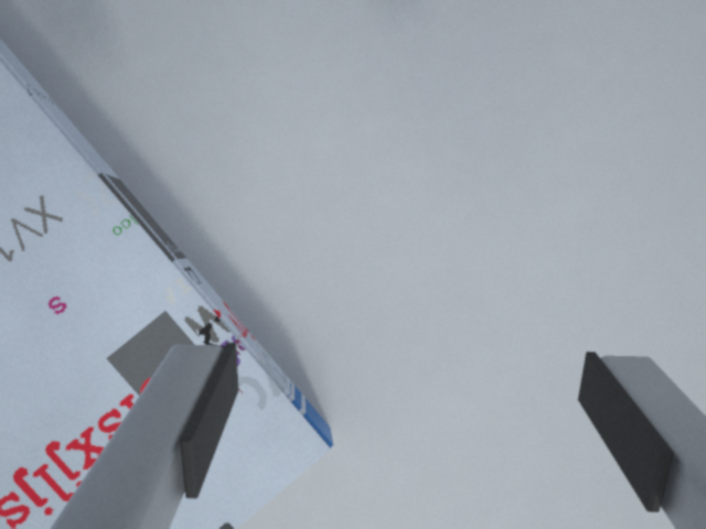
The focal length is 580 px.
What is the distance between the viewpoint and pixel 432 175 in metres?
0.155

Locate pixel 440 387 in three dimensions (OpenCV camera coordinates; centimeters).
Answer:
(2.4, 3.4, 15.7)

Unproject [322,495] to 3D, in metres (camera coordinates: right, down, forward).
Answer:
(-0.008, 0.062, 0.155)

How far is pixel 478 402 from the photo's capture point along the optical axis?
0.519 ft

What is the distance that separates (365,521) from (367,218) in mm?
82

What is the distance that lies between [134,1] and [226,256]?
69mm

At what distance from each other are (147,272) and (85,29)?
66mm

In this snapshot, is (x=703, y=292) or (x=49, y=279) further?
(x=703, y=292)

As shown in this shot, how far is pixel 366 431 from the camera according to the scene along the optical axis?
15.5 centimetres

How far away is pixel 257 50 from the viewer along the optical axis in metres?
0.150

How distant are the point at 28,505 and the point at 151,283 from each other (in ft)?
0.192

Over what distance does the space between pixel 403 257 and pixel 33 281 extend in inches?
3.54

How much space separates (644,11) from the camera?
15.9 cm

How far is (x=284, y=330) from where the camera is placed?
152 mm

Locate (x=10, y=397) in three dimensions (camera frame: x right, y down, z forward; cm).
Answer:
(-7.9, 3.1, 13.2)

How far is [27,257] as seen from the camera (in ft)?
0.431

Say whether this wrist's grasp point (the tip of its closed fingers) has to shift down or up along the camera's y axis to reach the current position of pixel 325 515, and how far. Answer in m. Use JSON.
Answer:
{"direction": "down", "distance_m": 0.047}

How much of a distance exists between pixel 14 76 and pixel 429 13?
10.3 cm

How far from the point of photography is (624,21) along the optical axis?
159 millimetres

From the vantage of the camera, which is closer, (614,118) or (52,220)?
(52,220)

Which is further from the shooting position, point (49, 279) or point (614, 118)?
point (614, 118)

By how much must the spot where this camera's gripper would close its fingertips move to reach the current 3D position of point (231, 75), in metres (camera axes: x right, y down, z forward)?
(-0.043, -0.070, 0.036)

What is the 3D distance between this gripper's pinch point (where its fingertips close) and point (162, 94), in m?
0.095

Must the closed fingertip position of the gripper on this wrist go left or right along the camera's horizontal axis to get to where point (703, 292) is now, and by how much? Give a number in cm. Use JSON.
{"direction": "right", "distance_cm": 8.8}

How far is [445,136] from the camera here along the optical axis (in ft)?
0.509
